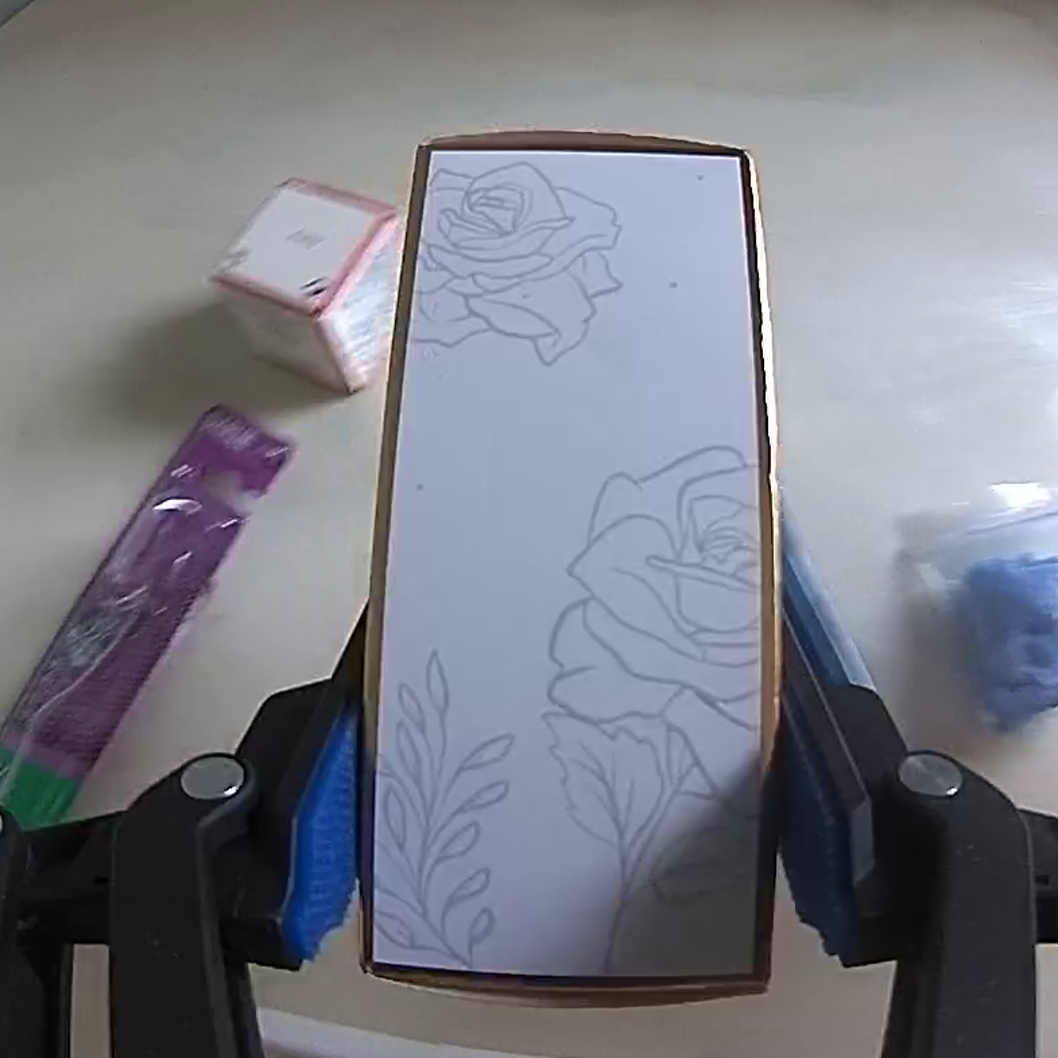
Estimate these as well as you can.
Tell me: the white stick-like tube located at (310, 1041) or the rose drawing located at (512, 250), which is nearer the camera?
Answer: rose drawing
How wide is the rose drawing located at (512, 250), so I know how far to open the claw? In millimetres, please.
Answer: 26
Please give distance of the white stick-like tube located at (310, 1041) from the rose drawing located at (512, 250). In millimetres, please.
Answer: 237
